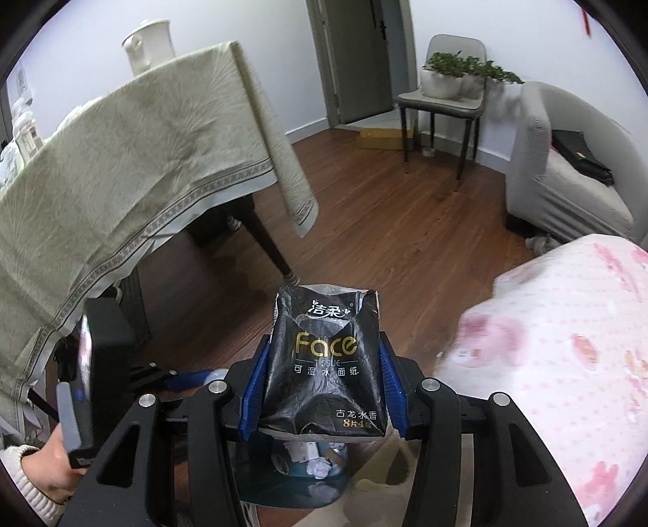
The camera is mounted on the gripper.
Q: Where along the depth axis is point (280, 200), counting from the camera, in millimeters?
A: 1231 mm
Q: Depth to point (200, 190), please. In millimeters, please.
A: 381 mm
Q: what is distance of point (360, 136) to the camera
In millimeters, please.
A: 1546 mm
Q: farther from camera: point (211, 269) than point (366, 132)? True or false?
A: false
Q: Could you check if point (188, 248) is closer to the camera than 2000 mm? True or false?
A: true
